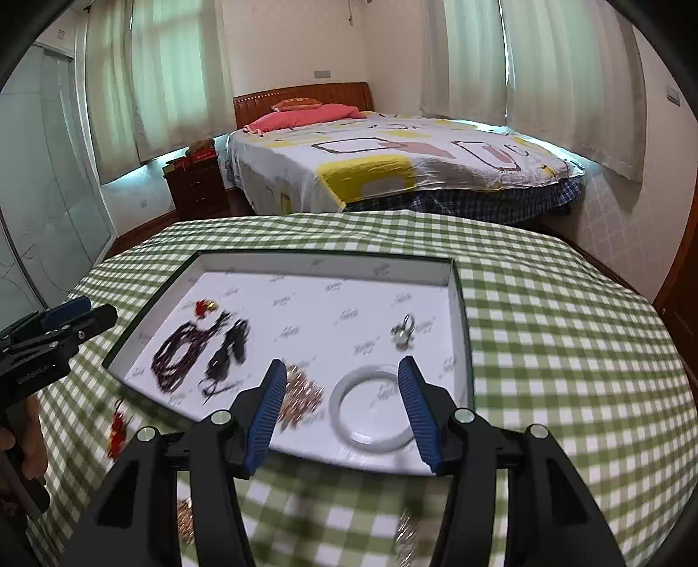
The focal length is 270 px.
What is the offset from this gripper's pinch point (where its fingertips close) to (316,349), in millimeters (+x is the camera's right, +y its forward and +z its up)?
(-22, 102, -8)

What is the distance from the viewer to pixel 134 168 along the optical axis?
1.54m

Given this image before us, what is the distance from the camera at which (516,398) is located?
0.17 meters

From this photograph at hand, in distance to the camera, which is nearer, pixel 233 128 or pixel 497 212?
pixel 497 212

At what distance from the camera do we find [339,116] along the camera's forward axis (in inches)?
69.00

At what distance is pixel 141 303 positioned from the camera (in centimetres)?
31.4

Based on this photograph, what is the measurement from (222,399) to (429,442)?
0.18 m

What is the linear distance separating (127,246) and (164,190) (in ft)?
1.98

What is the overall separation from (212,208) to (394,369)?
2202 mm

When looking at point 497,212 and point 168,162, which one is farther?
point 168,162

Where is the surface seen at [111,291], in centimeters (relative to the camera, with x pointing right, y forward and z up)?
(-41.7, 35.3, 1.5)

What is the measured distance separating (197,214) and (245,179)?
868 millimetres

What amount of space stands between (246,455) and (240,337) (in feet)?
0.62

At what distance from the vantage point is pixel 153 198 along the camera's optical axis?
6.166ft

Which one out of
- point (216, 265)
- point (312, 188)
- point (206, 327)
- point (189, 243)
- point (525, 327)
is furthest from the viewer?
point (312, 188)

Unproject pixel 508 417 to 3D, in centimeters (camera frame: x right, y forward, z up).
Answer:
(12.8, 16.1, -9.1)

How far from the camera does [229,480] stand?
50 millimetres

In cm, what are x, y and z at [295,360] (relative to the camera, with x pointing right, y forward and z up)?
(-3.9, 22.4, -5.3)

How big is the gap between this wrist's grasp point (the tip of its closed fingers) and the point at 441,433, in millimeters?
68

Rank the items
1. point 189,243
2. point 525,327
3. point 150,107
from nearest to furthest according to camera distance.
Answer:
point 525,327 → point 189,243 → point 150,107

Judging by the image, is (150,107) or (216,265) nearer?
(216,265)

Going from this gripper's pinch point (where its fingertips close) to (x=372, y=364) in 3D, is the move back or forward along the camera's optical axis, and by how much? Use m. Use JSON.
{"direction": "forward", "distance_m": 0.085}

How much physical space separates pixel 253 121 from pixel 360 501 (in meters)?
2.56

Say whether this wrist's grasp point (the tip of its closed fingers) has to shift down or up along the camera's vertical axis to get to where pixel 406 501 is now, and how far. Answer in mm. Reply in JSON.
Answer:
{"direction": "down", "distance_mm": 92}

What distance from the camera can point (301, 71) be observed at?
1.82 meters

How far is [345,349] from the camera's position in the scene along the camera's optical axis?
9.01 inches

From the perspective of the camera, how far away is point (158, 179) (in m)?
1.81
